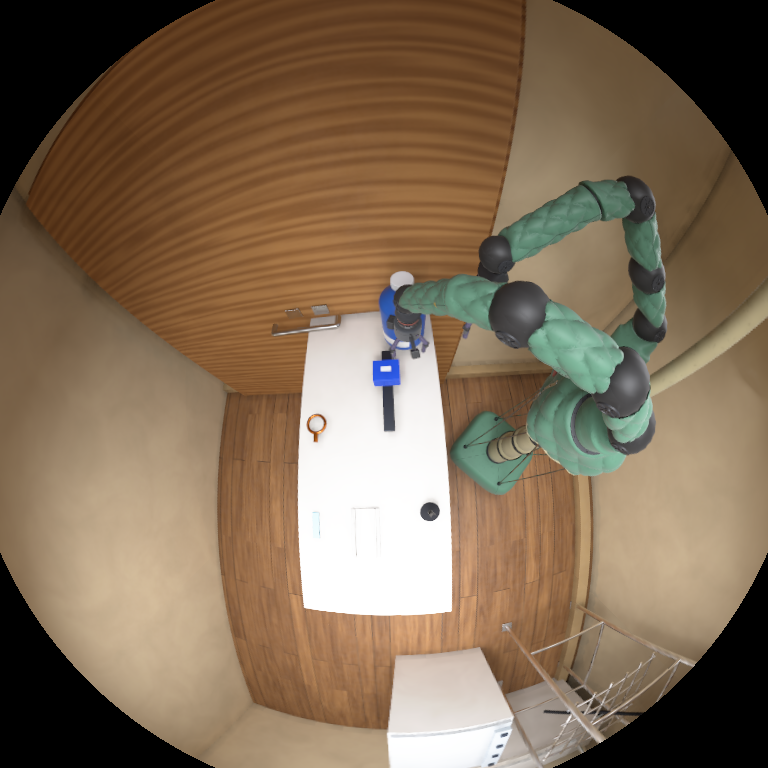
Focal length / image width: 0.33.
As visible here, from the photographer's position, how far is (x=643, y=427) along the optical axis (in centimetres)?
26.1

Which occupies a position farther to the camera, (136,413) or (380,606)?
(136,413)

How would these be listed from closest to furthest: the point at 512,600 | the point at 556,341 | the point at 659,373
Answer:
the point at 556,341
the point at 659,373
the point at 512,600

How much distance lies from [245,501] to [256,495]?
12.9cm

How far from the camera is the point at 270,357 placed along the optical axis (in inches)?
56.76

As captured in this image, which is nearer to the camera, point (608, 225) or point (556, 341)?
point (556, 341)

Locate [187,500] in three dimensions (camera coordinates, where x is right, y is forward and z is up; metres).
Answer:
(-1.486, 1.360, -0.881)

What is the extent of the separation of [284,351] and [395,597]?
1336mm

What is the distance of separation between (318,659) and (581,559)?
7.444 feet

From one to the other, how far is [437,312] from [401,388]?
0.521m

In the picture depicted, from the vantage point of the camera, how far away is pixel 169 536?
1.073 m

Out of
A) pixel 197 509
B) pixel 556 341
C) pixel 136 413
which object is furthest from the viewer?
pixel 197 509

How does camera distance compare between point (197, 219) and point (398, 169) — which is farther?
point (197, 219)

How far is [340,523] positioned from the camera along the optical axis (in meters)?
0.785

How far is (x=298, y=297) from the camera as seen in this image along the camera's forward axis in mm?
978

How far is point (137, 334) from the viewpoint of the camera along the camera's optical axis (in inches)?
41.24

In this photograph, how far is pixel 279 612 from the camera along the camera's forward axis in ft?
4.329

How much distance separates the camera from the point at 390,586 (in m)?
0.683

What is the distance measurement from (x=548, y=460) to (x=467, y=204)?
1.853 m

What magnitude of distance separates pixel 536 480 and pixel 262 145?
7.623ft

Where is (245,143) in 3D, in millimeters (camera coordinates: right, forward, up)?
(-353, 362, 613)

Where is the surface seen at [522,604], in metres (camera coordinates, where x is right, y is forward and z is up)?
(1.067, 1.205, -1.699)

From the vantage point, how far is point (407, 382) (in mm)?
962
